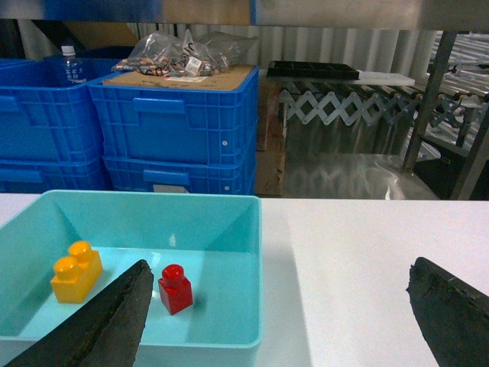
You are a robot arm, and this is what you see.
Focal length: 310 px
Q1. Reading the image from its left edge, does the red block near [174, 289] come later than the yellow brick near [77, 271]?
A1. yes

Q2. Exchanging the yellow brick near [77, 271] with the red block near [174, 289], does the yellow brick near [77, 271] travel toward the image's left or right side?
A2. right

